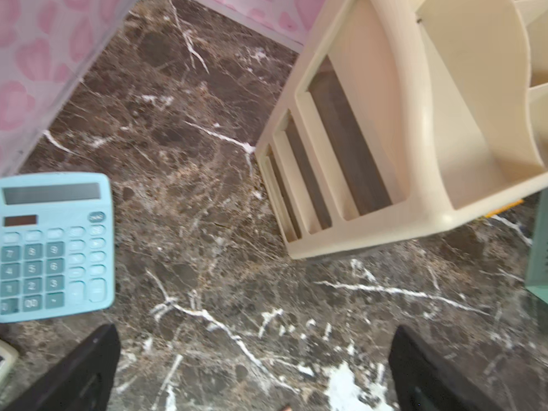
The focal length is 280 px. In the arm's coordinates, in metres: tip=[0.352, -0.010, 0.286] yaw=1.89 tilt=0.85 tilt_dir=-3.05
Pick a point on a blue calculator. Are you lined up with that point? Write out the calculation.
Blue calculator: at (52, 246)
Spot straight below the gripper: (196, 305)
Gap right in the picture ≈ -0.161 m
Gap up in the picture ≈ 0.060 m
Picture right, in the arm's axes = (cos(yaw), sin(yaw)) = (cos(1.89), sin(1.89)) = (-0.314, 0.949)
Picture up, in the arm's axes = (-sin(yaw), cos(yaw)) = (-0.949, -0.314)
Move = gap right * picture right + gap up * picture up = -0.161 * (-0.314, 0.949) + 0.060 * (-0.949, -0.314) = (-0.006, -0.172) m
Goal = tip + move = (0.352, -0.010) + (-0.006, -0.172) = (0.346, -0.182) m
Distance to move = sqrt((-0.006)^2 + (-0.172)^2) = 0.172 m
Lined up (within 0.02 m)? 0.172 >= 0.02, so no
